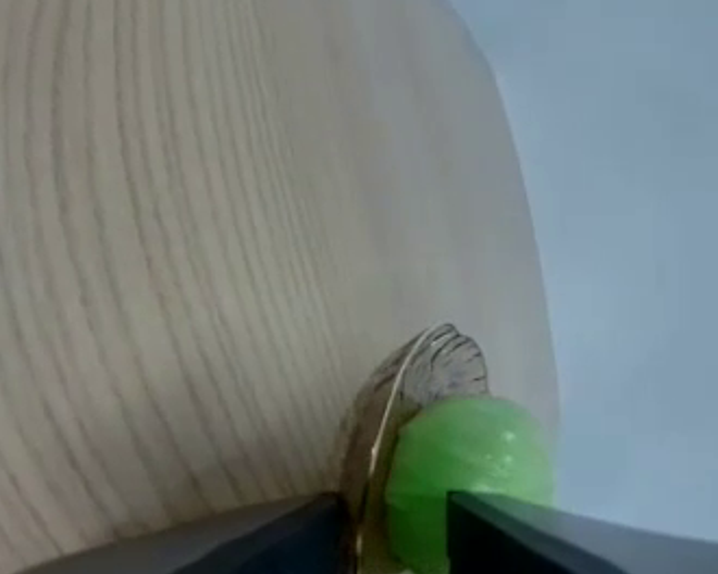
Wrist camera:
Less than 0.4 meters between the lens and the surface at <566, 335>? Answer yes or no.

No.

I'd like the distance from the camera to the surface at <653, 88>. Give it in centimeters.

About 54.0 centimeters.

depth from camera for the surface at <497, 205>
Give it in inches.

About 15.6 inches.

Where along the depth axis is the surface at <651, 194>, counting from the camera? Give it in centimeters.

About 60.1 centimeters.

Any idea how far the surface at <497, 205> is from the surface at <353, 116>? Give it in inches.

About 11.9 inches.

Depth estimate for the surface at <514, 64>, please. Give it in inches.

About 28.0 inches.

